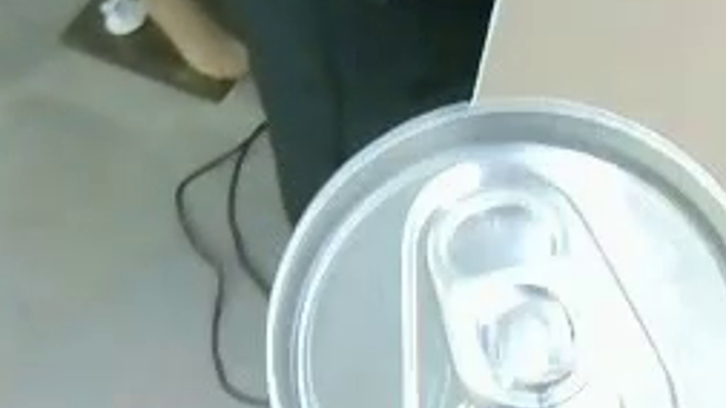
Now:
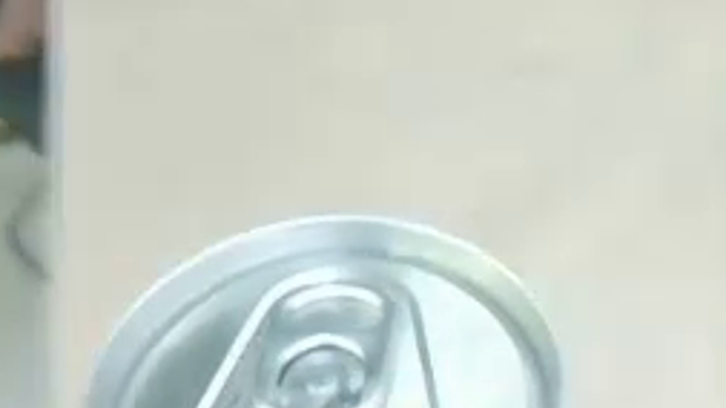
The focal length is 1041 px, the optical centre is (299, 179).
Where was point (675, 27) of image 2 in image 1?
out of view
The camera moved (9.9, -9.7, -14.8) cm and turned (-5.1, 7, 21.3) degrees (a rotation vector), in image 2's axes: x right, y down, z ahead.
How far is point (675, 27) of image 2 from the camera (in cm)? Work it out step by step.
In image 1: out of view, so can't triangulate
Depth ≈ 37.9 cm
